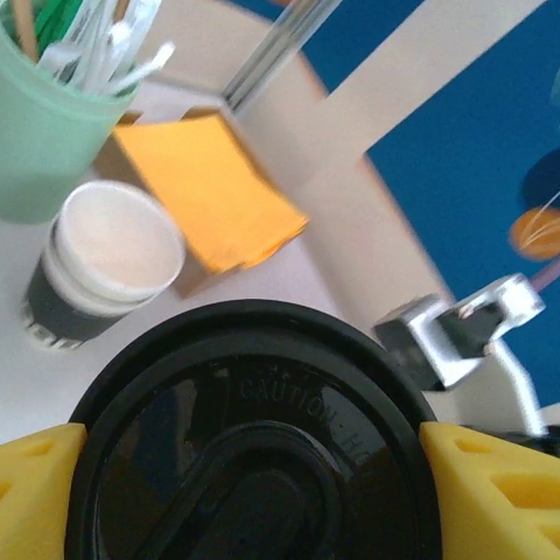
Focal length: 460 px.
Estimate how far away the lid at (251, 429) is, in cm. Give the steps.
Physical size ≈ 6.3 cm
Opposite edges: (89, 429), (417, 429)
Size in the image = 417 − 89 = 328 px
Distance = focal length × physical size / size in the image = 460 × 6.3 / 328 = 8.8 cm
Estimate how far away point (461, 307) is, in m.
0.205
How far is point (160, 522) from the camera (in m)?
0.083
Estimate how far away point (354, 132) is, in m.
0.693
